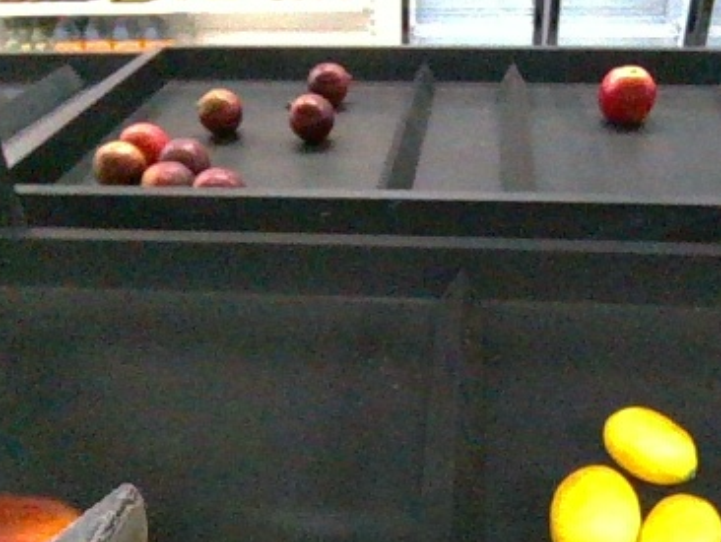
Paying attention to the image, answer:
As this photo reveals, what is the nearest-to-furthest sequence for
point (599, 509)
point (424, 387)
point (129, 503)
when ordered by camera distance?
point (129, 503)
point (599, 509)
point (424, 387)

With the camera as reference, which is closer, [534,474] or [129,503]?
[129,503]

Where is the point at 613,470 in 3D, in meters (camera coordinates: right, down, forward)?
(0.208, 0.163, 0.622)

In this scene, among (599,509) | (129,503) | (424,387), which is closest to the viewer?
(129,503)

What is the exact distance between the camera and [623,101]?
1.442m

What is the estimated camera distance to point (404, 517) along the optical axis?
24.93 inches

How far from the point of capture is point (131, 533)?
0.316 ft

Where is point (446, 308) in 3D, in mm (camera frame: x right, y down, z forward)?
(95, 42, 861)

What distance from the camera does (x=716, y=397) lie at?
74.9cm

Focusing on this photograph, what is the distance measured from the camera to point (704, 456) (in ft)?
2.215

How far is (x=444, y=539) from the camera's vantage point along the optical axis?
0.550 metres

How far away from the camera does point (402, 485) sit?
0.665 m

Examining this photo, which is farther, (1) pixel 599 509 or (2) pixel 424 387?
(2) pixel 424 387

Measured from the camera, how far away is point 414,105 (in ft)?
4.833

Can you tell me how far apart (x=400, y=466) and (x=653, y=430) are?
0.224m

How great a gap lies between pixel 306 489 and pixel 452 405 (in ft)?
0.488

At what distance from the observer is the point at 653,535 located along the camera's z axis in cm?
56.1

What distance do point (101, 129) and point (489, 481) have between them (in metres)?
1.057

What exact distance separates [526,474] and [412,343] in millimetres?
226

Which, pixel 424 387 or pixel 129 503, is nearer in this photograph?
pixel 129 503

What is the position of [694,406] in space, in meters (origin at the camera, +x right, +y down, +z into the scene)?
(0.326, 0.132, 0.739)

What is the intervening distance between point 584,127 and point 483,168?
27.3 centimetres

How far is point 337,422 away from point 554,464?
207 mm
